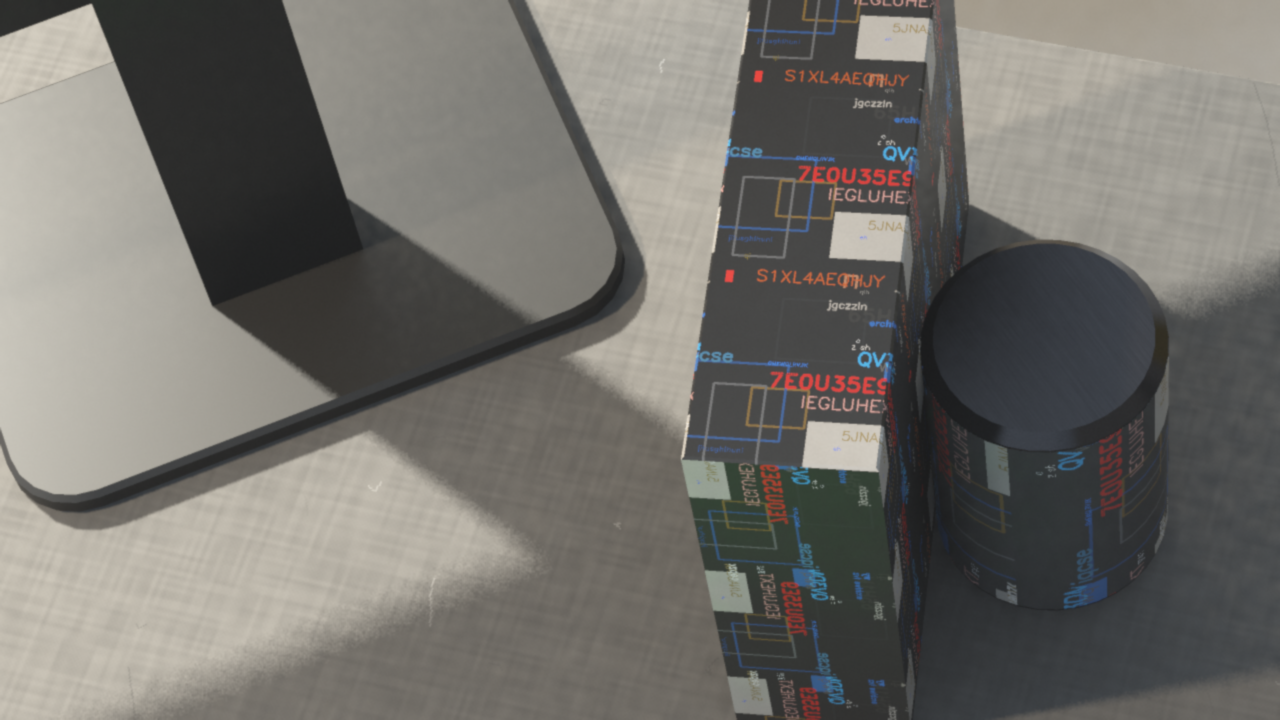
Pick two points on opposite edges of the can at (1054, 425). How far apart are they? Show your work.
Physical size ≈ 7.2 cm
Edge pixels: (927, 425), (1167, 425)
Size in pixels = 1167 - 927 = 240 px
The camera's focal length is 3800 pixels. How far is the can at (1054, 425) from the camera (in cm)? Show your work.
Distance from the camera = focal length * physical size / size in pixels = 3800 * 7.2 / 240 = 114.0 cm
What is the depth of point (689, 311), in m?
1.281
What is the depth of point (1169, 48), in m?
2.464
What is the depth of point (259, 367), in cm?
127.7
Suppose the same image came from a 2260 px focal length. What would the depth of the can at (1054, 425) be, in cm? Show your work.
Distance from the camera = focal length * physical size / size in pixels = 2260 * 7.2 / 240 = 67.8 cm
